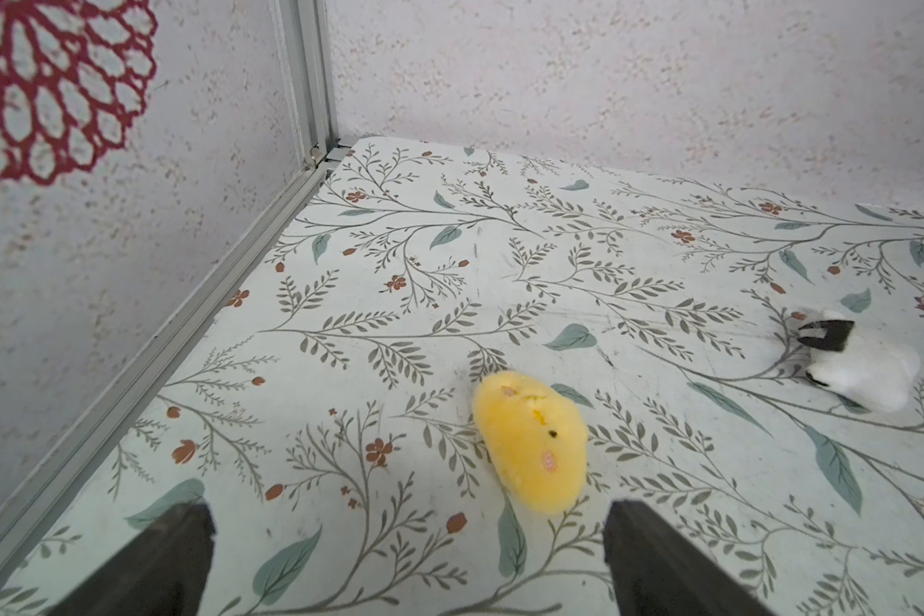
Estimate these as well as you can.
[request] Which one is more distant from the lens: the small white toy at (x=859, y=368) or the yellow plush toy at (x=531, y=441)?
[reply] small white toy
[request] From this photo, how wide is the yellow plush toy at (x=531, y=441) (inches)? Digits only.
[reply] 1.8
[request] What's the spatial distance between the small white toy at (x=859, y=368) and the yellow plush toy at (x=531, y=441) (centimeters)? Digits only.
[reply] 17.8
